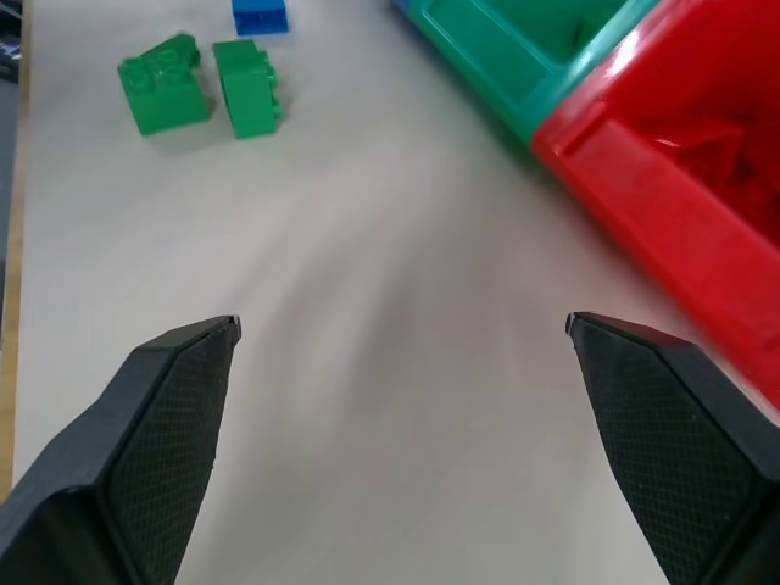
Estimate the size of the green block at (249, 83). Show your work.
True size ≈ 4.1 cm
Edge pixels: (240, 40), (260, 134)
Apparent size = sqrt((260 - 240)^2 + (134 - 40)^2) = 96 px
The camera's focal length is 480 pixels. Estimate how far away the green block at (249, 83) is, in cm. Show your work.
Distance from the camera = focal length * true size / apparent size = 480 * 4.1 / 96 = 20.5 cm
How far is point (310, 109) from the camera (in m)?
0.237
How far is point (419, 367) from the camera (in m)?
0.151
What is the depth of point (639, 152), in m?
0.156
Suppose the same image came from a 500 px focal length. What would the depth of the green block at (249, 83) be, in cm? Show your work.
Distance from the camera = focal length * true size / apparent size = 500 * 4.1 / 96 = 21.4 cm
